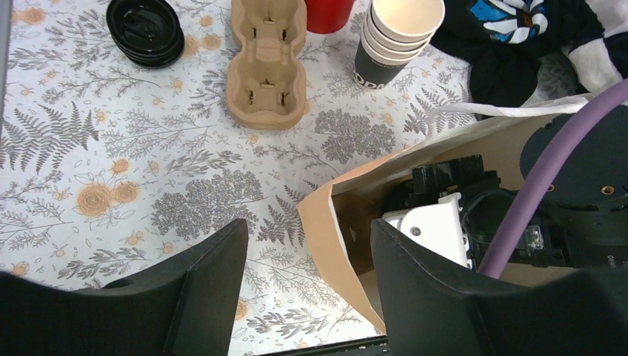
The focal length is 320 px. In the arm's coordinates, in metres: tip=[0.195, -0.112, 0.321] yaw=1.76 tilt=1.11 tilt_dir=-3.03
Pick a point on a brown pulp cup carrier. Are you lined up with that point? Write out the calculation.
Brown pulp cup carrier: pixel (266, 98)
Where the gripper would land if it went straight down: (280, 244)
Error right in the picture ≈ -0.027 m
Error up in the picture ≈ 0.208 m
Picture right, in the arm's axes = (cos(yaw), sin(yaw)) = (cos(1.76), sin(1.76)) = (-0.188, 0.982)
Picture up, in the arm's axes = (-sin(yaw), cos(yaw)) = (-0.982, -0.188)
Move = error right × picture right + error up × picture up = -0.027 × (-0.188, 0.982) + 0.208 × (-0.982, -0.188) = (-0.199, -0.066) m
Target = tip + move = (0.195, -0.112) + (-0.199, -0.066) = (-0.004, -0.178) m
Distance to move = √((-0.199)² + (-0.066)²) = 0.210 m
Lined up (within 0.02 m)? 0.210 ≥ 0.02, so no
